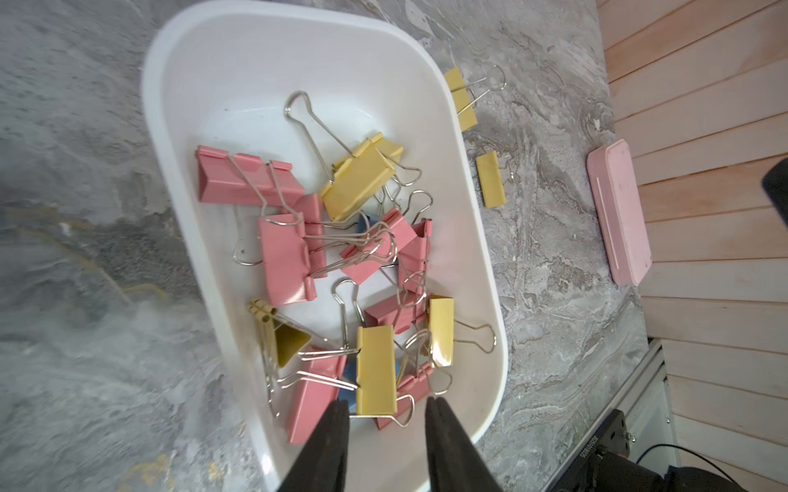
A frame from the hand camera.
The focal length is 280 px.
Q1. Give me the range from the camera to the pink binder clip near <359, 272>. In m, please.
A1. 0.183 meters

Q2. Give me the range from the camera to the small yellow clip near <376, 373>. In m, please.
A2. 0.175 meters

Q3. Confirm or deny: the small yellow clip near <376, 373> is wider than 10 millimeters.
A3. yes

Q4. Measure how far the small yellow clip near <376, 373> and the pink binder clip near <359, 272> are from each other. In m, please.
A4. 0.061 meters

